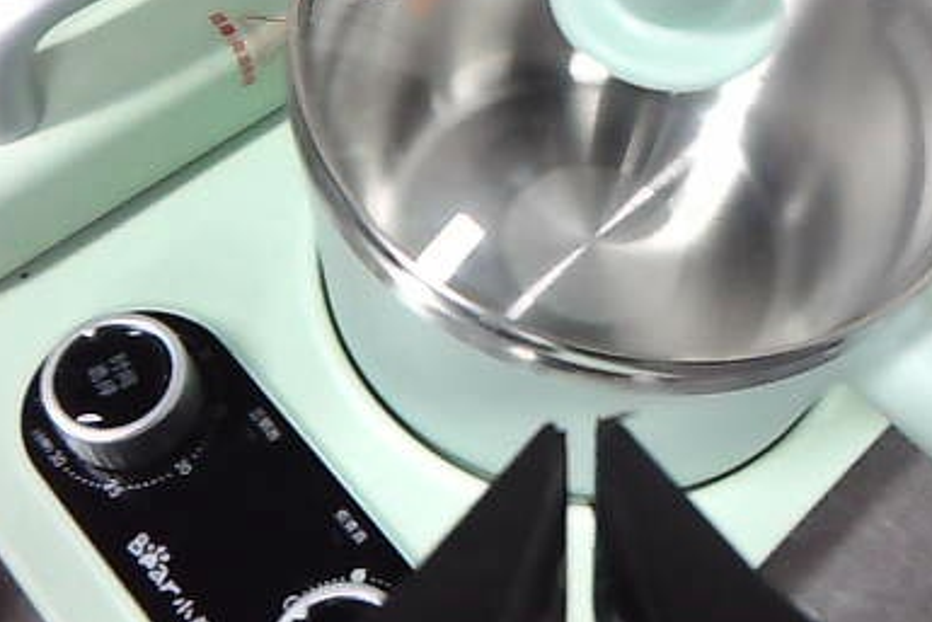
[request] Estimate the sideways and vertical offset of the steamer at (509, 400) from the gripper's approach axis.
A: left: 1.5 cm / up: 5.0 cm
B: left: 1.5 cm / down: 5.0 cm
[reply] B
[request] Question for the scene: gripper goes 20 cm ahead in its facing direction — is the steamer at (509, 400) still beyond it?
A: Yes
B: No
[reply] B
